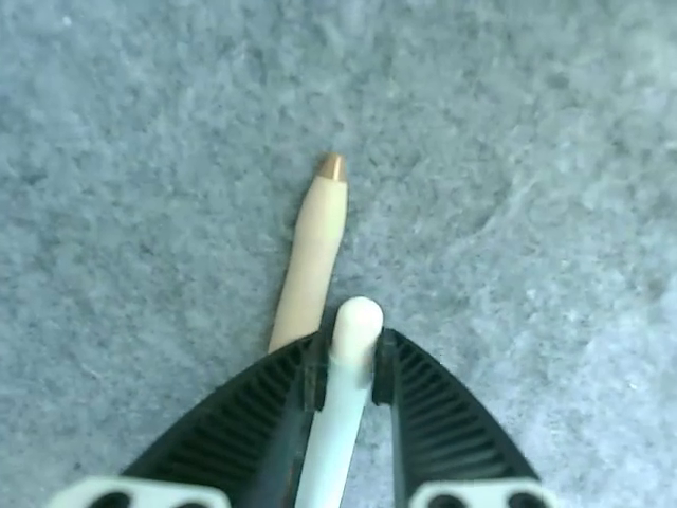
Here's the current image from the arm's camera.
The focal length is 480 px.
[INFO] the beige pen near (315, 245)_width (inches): 0.4
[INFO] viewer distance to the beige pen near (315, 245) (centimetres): 10.8
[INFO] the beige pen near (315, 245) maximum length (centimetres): 4.5
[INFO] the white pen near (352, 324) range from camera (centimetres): 11.5
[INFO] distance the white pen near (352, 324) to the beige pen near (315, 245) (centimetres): 2.2
